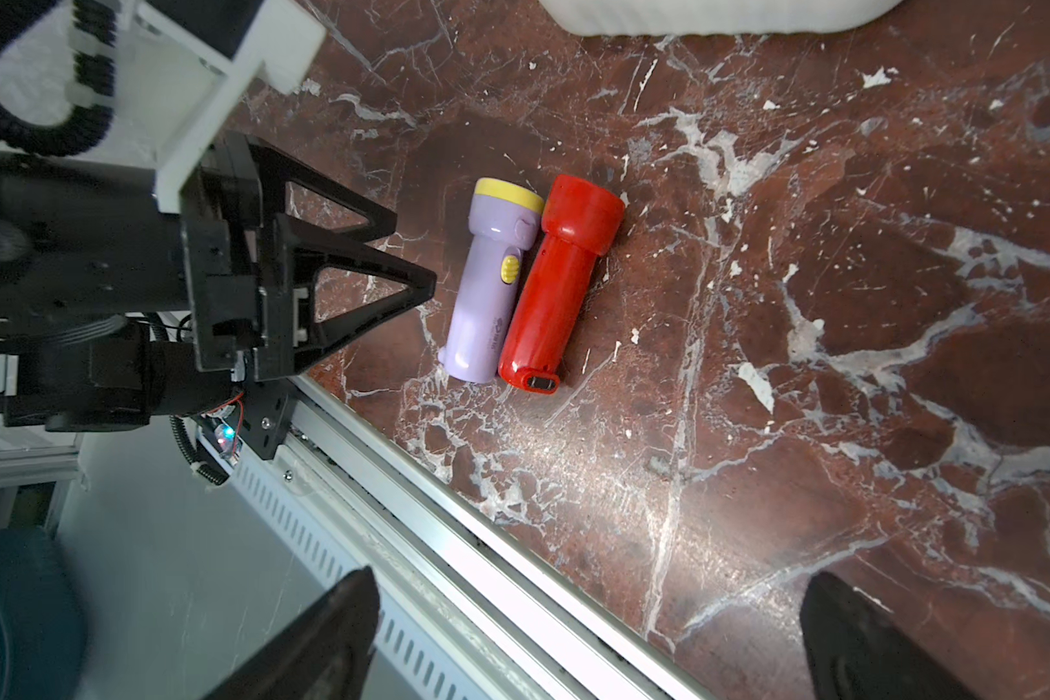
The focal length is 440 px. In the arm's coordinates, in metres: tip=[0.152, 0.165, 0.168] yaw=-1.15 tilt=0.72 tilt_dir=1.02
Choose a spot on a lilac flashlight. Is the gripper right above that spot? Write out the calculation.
Lilac flashlight: at (507, 207)
Where the gripper would land: (717, 472)
Offset right in the picture ≈ -0.113 m
Offset up in the picture ≈ 0.144 m
Picture right, in the arm's axes = (cos(yaw), sin(yaw)) = (cos(-1.15), sin(-1.15)) = (0.408, -0.913)
Picture up, in the arm's axes = (-sin(yaw), cos(yaw)) = (0.913, 0.408)
Move = offset right × picture right + offset up × picture up = -0.113 × (0.408, -0.913) + 0.144 × (0.913, 0.408) = (0.085, 0.162) m
New position = tip + move = (0.152, 0.165) + (0.085, 0.162) = (0.237, 0.327) m
Distance to move = √(0.085² + 0.162²) = 0.183 m
Lined up (within 0.02 m)? 0.183 ≥ 0.02, so no
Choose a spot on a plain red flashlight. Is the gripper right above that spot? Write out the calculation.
Plain red flashlight: at (584, 213)
Where the gripper would land: (717, 472)
Offset right in the picture ≈ -0.062 m
Offset up in the picture ≈ 0.133 m
Picture right, in the arm's axes = (cos(yaw), sin(yaw)) = (cos(-1.15), sin(-1.15)) = (0.408, -0.913)
Picture up, in the arm's axes = (-sin(yaw), cos(yaw)) = (0.913, 0.408)
Move = offset right × picture right + offset up × picture up = -0.062 × (0.408, -0.913) + 0.133 × (0.913, 0.408) = (0.096, 0.111) m
New position = tip + move = (0.152, 0.165) + (0.096, 0.111) = (0.248, 0.276) m
Distance to move = √(0.096² + 0.111²) = 0.147 m
Lined up (within 0.02 m)? 0.147 ≥ 0.02, so no
